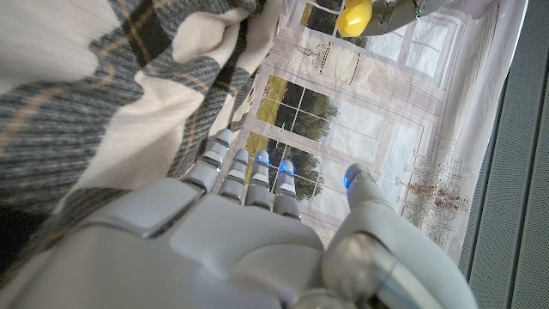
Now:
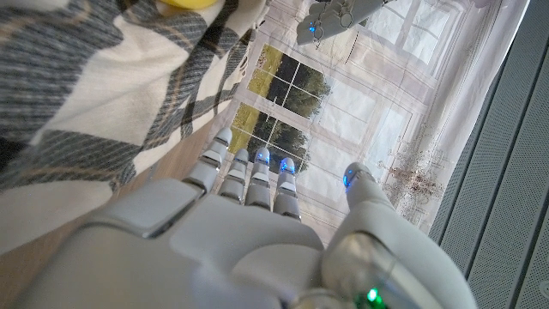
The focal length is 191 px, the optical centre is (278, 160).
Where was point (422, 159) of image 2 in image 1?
[441, 172]
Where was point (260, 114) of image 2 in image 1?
[269, 141]
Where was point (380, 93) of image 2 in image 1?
[388, 110]
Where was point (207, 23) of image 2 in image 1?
[220, 65]
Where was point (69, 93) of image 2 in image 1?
[93, 156]
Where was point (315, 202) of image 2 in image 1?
[333, 227]
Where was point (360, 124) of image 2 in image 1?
[372, 141]
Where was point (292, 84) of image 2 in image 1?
[298, 109]
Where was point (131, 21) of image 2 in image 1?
[150, 74]
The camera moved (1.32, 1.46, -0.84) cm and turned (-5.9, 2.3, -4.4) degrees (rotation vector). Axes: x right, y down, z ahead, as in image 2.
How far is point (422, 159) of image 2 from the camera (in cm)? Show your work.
In image 1: (441, 172)
Lens distortion: small
With the camera's turn undone = (441, 172) rotated by (5.9, -2.3, 4.4) degrees = (427, 164)
Shift in x = 427 - 422 = 5 px, too small to triangulate
Depth ≈ 67.2 cm
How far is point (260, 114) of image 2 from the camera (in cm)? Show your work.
In image 1: (269, 141)
Lens distortion: small
With the camera's turn undone = (269, 141) rotated by (5.9, -2.3, 4.4) degrees = (263, 120)
Shift in y = 120 - 114 = 6 px, too small to triangulate
Depth ≈ 61.7 cm
